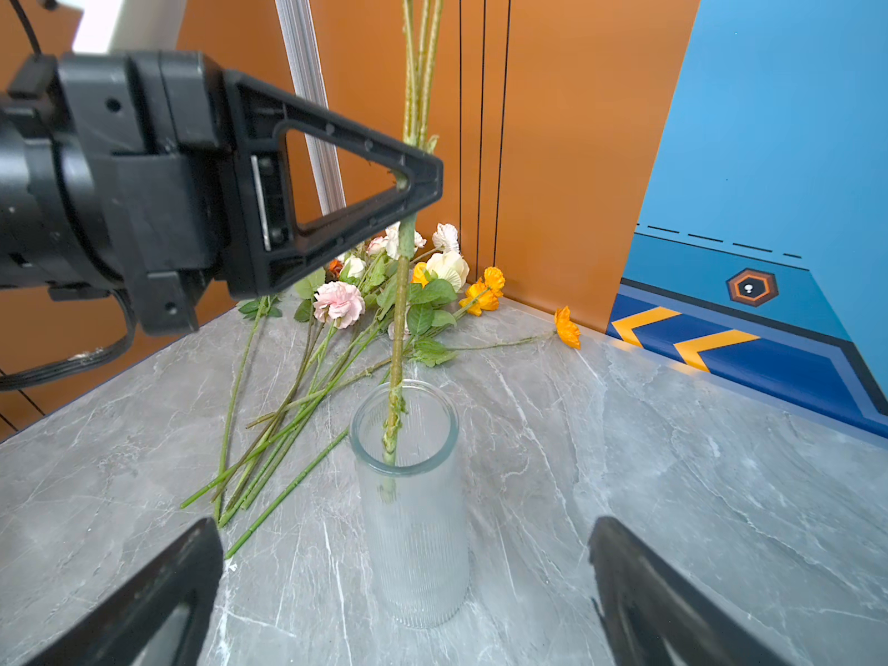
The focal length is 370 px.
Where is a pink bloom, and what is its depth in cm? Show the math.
Position in the image: (338, 299)
Edge pixels: (314, 295), (362, 312)
Span in the image = √((362 − 314)² + (312 − 295)²) = 51 px
Real span ≈ 7.7 cm
Distance = focal length × real span / span in the image = 370 × 7.7 / 51 = 55.9 cm
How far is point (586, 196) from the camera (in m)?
0.514
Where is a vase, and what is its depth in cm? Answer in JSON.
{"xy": [412, 491], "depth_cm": 21.6}
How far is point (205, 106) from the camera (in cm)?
9.0
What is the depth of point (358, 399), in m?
0.511
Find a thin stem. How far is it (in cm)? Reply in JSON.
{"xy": [316, 463], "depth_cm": 44.0}
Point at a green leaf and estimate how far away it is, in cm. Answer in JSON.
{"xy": [419, 317], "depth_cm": 57.4}
